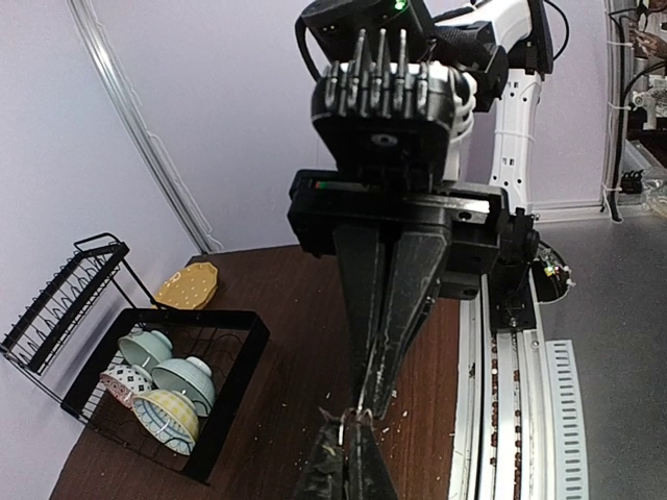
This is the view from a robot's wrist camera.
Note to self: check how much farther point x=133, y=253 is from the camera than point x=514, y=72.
36.9 centimeters
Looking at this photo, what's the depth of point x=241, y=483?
39.7 centimeters
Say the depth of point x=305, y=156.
70.9 centimeters
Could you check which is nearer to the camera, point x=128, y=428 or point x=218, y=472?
point x=218, y=472
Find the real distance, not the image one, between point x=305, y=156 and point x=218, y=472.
60.4 centimeters
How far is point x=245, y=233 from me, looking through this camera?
90.9 centimeters
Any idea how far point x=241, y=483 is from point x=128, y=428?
27.3 centimeters
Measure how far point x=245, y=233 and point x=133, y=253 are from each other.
30.0 centimeters
